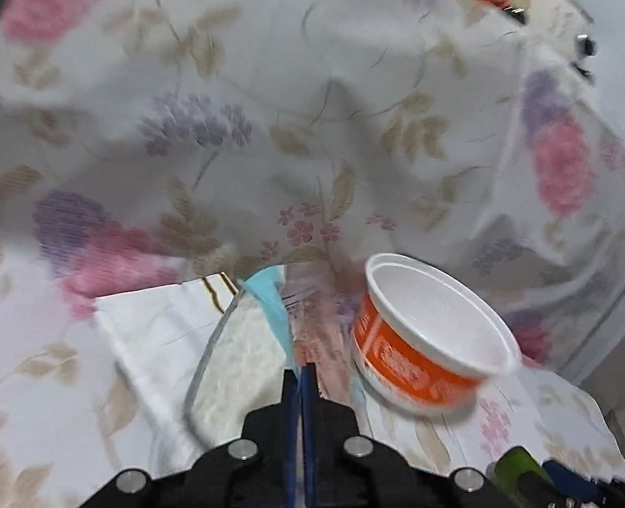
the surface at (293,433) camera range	8.3 centimeters
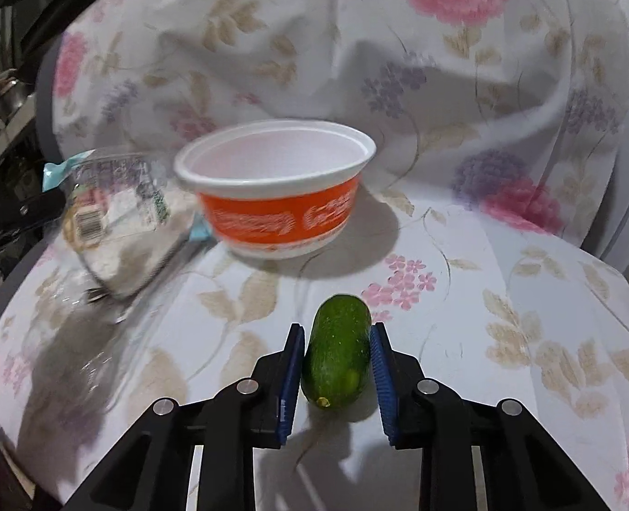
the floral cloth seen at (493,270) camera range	18.9 centimeters
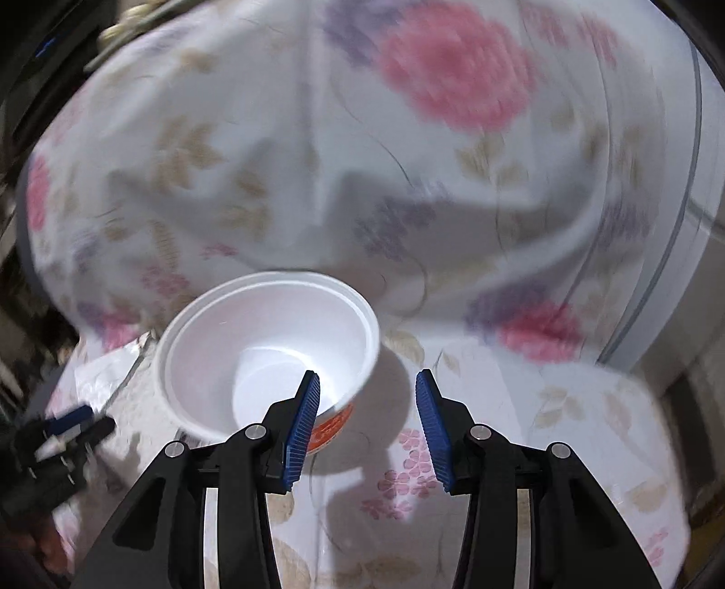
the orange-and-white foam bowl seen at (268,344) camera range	20.6 centimeters
